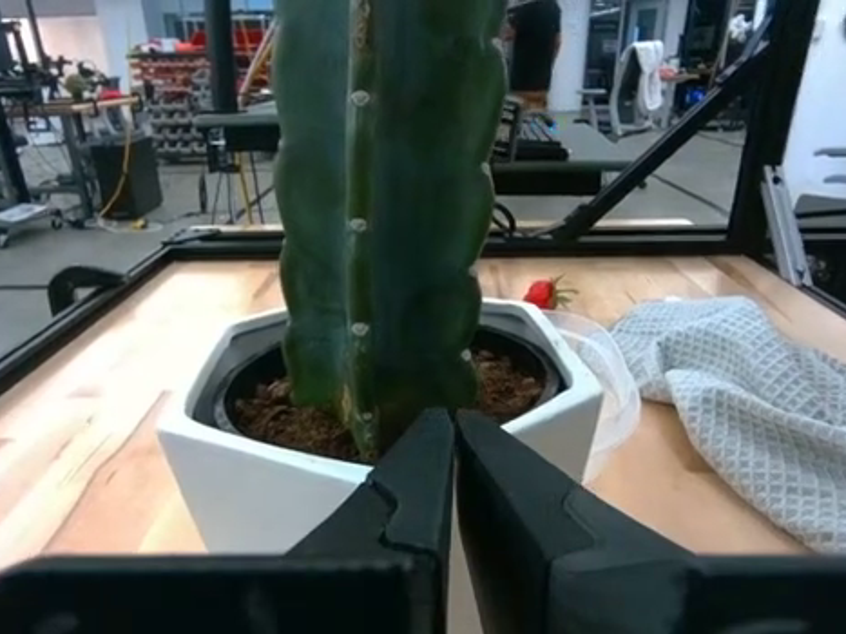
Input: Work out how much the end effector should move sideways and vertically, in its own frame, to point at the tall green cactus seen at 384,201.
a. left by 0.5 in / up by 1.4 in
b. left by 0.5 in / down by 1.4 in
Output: a
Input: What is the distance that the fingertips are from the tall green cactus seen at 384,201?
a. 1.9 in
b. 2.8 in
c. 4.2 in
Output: b
